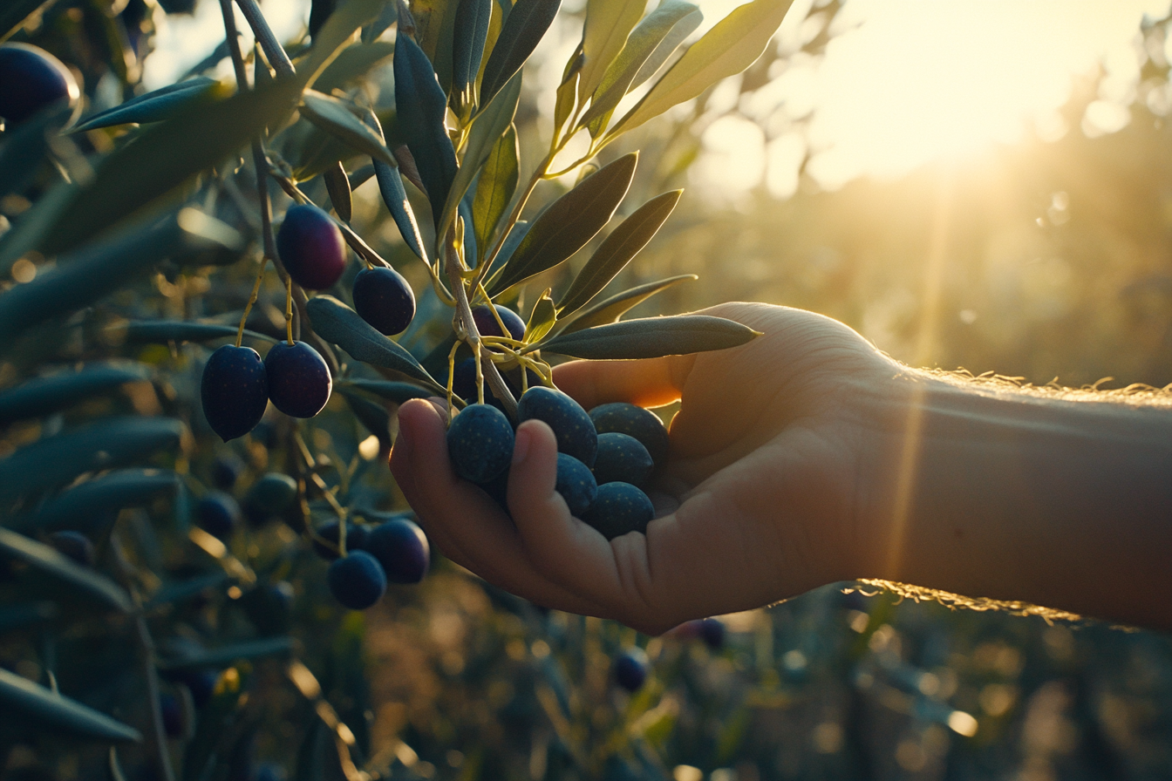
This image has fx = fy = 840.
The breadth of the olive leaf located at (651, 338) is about 0.4 in.
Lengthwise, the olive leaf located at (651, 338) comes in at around 2.2 in.
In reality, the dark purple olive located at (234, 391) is 0.7 in wide.
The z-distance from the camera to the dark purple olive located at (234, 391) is 8.3 in.
